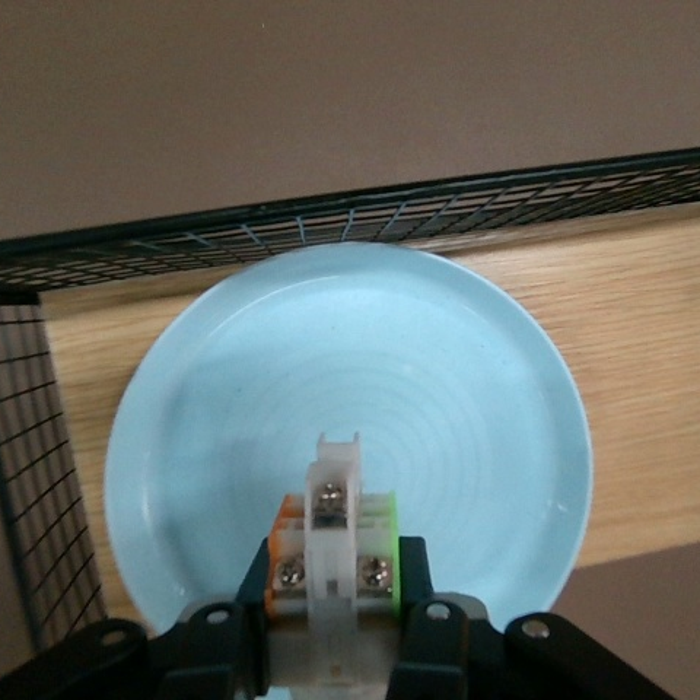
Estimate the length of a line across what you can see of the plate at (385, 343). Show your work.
Real size ≈ 18.0 cm
Edge pixels: (112, 439), (588, 433)
Size in the image = √((588 − 112)² + (439 − 433)²) = 476 px
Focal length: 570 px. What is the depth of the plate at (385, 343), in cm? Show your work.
Depth = focal length × real size / size in the image = 570 × 18.0 / 476 = 21.6 cm
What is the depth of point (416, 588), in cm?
13.0
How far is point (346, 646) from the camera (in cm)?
12.1
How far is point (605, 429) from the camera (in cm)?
24.6
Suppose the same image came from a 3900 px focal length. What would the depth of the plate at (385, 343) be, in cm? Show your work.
Depth = focal length × real size / size in the image = 3900 × 18.0 / 476 = 147.5 cm
